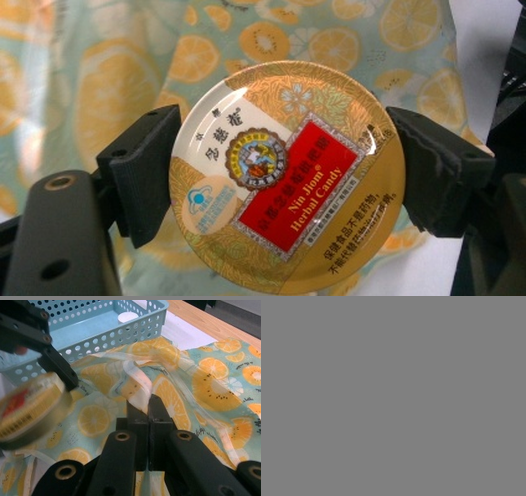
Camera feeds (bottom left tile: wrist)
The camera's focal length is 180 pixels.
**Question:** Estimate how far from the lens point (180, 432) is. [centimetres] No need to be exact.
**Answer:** Approximately 7 centimetres.

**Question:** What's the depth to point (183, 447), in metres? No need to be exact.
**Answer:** Close to 0.06 metres.

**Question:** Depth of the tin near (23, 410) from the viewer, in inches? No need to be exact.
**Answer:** Roughly 5 inches.

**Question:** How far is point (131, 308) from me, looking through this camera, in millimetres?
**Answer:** 405 millimetres or so.

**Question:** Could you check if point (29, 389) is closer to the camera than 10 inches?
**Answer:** Yes

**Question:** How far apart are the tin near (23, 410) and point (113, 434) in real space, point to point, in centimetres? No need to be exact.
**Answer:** ~8 centimetres

